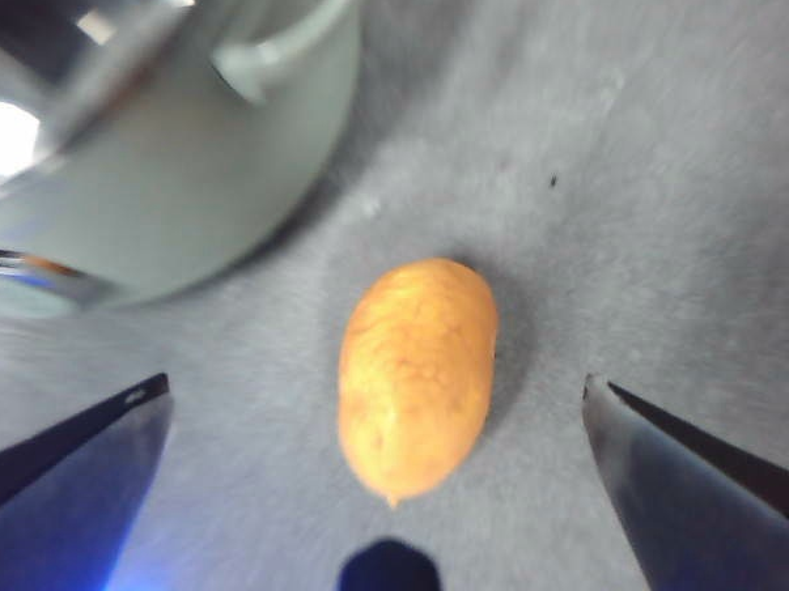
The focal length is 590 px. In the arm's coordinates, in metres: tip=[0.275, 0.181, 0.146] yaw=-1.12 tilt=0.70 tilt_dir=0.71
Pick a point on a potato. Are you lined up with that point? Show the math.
Potato: pixel (416, 373)
Going straight down, the gripper lands at: (418, 411)
Gap right in the picture ≈ -0.001 m
Gap up in the picture ≈ 0.013 m
Picture right, in the arm's axes = (cos(yaw), sin(yaw)) = (cos(-1.12), sin(-1.12)) = (0.436, -0.900)
Picture up, in the arm's axes = (-sin(yaw), cos(yaw)) = (0.900, 0.436)
Move = gap right · picture right + gap up · picture up = -0.001 · (0.436, -0.900) + 0.013 · (0.900, 0.436) = (0.011, 0.007) m
New position = tip + move = (0.275, 0.181) + (0.011, 0.007) = (0.286, 0.188) m
Length of the move = √(0.011² + 0.007²) = 0.013 m
Lined up (within 0.02 m)? 0.013 < 0.02, so yes
